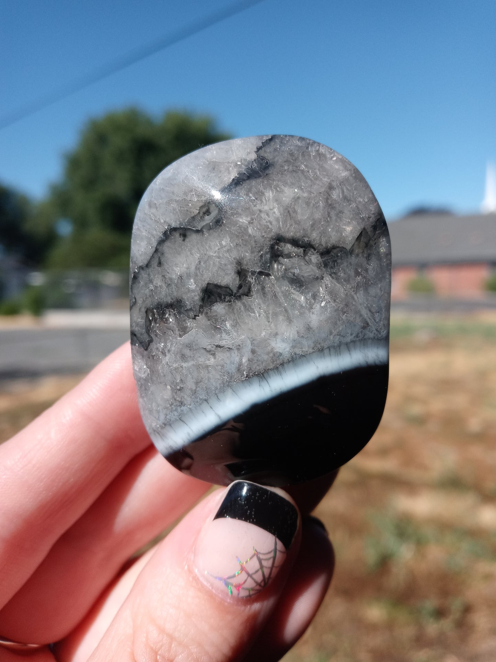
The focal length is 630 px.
Please work out how wide the agate palm stone at pixel <261, 310> is.
(A) 329 mm
(B) 165 mm
(C) 83 mm
(D) 41 mm
D
please estimate depth for the agate palm stone at pixel <261, 310>
(A) 29 mm
(B) 184 mm
(C) 100 mm
(D) 54 mm
C
